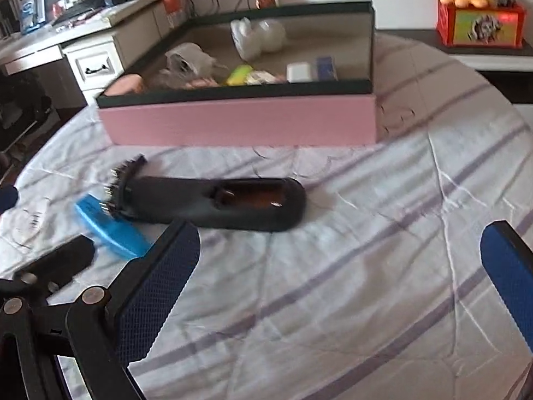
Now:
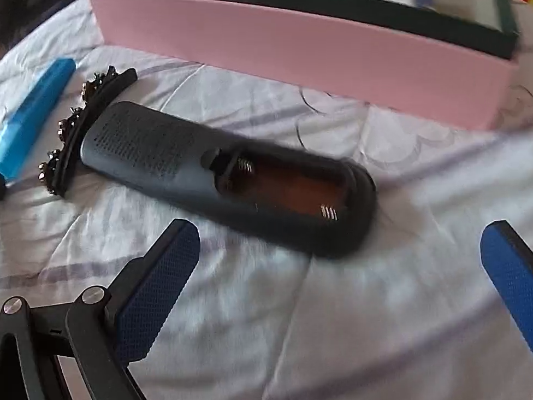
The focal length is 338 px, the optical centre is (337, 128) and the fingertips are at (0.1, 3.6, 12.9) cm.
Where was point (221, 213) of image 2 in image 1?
[219, 219]
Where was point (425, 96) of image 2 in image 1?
[327, 132]
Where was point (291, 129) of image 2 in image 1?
[251, 170]
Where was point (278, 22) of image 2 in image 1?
[230, 109]
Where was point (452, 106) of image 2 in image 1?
[348, 134]
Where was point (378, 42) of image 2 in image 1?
[293, 106]
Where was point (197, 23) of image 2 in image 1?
[177, 120]
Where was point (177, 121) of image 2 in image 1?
[182, 180]
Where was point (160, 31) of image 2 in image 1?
[153, 130]
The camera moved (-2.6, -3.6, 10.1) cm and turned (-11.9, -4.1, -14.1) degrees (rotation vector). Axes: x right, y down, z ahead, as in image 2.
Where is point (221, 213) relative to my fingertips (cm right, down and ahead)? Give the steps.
Same point in image 1: (219, 219)
Lens distortion: small
Without the rotation = (219, 219) rotated by (11.9, 4.1, 14.1) degrees = (239, 119)
Shift in y = 119 - 213 = -94 px
Pixels from centre = 119 - 128 = -9 px
Depth = (focal length × move down - pixels from centre × move ahead) / shift = (338 × (-3.6) - (-9) × 10.1) / (-94) = (-1216.8 - (-90.9)) / (-94) = -1125.9 / (-94) = 12.0 cm
Right of the camera ≈ -4.4 cm
Down from the camera ≈ 3.2 cm
From the fingertips = (right, down, depth) - fingertips = (-4.4, 3.2, 12.0) - (0.1, 3.6, 12.9) = (-4.5, -0.4, -0.9) cm
Between the fingers? maybe
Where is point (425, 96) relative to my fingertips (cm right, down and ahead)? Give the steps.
Same point in image 1: (327, 132)
Lens distortion: small
Without the rotation = (327, 132) rotated by (11.9, 4.1, 14.1) degrees = (359, 62)
Shift in x = 359 - 425 = -66 px
Pixels from centre = 359 - 337 = 22 px
Depth = (focal length × move right - pixels from centre × move ahead) / shift = (338 × (-2.6) - 22 × 10.1) / (-66) = (-878.8 - 222.2) / (-66) = -1101 / (-66) = 16.7 cm
Right of the camera ≈ 4.5 cm
Down from the camera ≈ -1.6 cm
From the fingertips = (right, down, depth) - fingertips = (4.5, -1.6, 16.7) - (0.1, 3.6, 12.9) = (4.4, -5.2, 3.8) cm
Between the fingers? no
